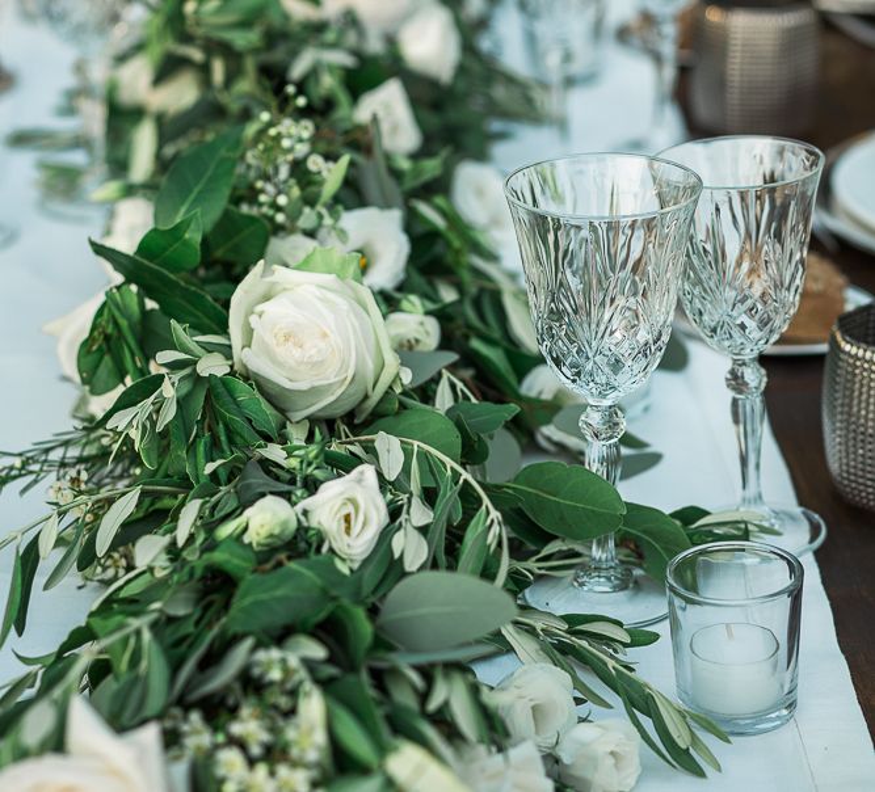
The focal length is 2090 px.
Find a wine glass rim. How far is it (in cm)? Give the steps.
Location: (604, 217)
Edges: (504, 190), (701, 185)
Span in the image = √((701 - 504)² + (190 - 185)²) = 197 px
Physical span ≈ 8.0 cm
Distance from the camera = focal length × physical span / span in the image = 2090 × 8.0 / 197 = 84.9 cm
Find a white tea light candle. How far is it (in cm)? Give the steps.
Location: (735, 669)
Edges: (703, 627), (766, 711)
Span in the image = √((766 - 703)² + (711 - 627)²) = 105 px
Physical span ≈ 4.0 cm
Distance from the camera = focal length × physical span / span in the image = 2090 × 4.0 / 105 = 79.6 cm
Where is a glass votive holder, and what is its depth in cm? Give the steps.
Location: (736, 632)
Edges: (728, 542), (745, 733)
Span in the image = √((745 - 728)² + (733 - 542)²) = 192 px
Physical span ≈ 7.4 cm
Distance from the camera = focal length × physical span / span in the image = 2090 × 7.4 / 192 = 80.6 cm
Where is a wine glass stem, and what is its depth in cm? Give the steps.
Location: (608, 468)
Edges: (602, 405), (604, 592)
Span in the image = √((604 - 602)² + (592 - 405)²) = 187 px
Physical span ≈ 8.0 cm
Distance from the camera = focal length × physical span / span in the image = 2090 × 8.0 / 187 = 89.4 cm
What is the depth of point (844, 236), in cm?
124.7
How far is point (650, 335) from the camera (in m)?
0.865
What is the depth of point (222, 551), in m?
0.760
